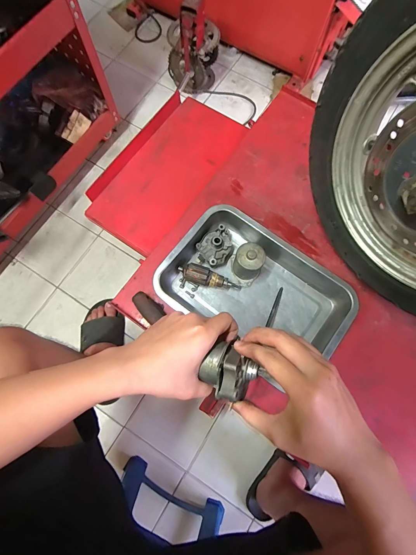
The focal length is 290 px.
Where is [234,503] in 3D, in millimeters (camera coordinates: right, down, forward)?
(65, 553, 699)

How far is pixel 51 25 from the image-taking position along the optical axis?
2.036 ft

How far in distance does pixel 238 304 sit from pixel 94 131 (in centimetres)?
74.5

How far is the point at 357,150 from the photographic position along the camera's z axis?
426 mm

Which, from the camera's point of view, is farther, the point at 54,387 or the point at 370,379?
the point at 370,379

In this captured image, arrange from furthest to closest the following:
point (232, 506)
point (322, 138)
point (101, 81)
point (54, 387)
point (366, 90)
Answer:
1. point (101, 81)
2. point (232, 506)
3. point (322, 138)
4. point (366, 90)
5. point (54, 387)

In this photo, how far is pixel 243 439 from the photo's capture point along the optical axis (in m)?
0.747

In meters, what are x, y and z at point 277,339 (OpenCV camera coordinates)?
(0.069, 0.062, 0.285)

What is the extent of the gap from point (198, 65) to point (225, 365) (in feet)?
3.356

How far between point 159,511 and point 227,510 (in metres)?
0.168

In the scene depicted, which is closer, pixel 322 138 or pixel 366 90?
pixel 366 90

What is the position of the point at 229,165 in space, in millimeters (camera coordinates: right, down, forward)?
(44, -230, 588)

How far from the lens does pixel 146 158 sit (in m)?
0.595

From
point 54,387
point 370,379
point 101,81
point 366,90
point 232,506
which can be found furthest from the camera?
point 101,81

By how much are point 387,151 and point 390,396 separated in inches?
15.16

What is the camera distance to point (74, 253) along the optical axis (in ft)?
2.890

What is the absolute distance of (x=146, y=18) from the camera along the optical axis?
1124 mm

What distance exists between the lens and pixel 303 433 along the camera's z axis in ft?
0.843

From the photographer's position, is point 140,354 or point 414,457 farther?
point 414,457

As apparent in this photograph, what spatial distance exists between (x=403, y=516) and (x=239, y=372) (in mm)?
178

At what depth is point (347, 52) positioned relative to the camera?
0.360 meters

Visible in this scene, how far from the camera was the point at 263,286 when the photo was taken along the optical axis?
52.3 cm

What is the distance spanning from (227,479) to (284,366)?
62.5cm
